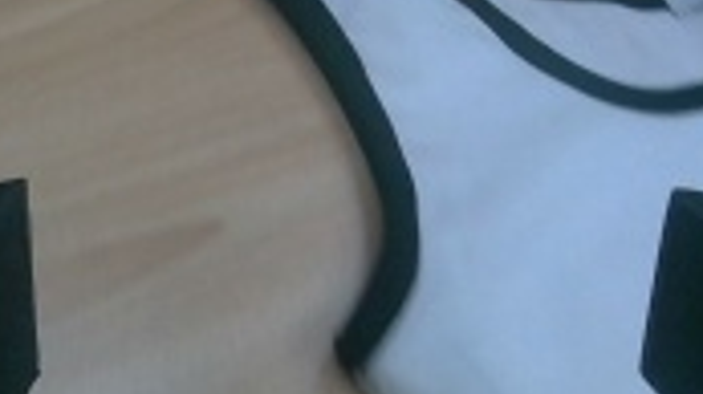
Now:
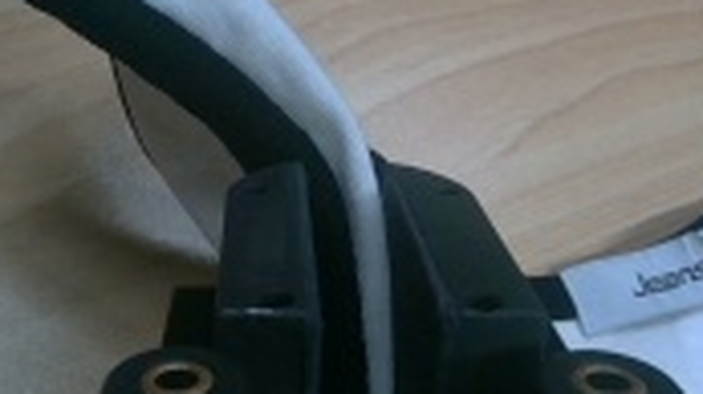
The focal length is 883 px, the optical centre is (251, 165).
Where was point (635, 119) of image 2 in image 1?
out of view
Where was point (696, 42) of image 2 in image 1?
out of view
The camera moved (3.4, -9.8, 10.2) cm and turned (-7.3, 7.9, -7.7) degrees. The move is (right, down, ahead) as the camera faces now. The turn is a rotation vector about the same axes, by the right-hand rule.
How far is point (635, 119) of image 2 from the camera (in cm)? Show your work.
Same point in image 1: out of view, so can't triangulate
Estimated depth ≈ 20.8 cm
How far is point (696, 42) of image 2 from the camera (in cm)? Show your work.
Same point in image 1: out of view, so can't triangulate
Estimated depth ≈ 22.9 cm
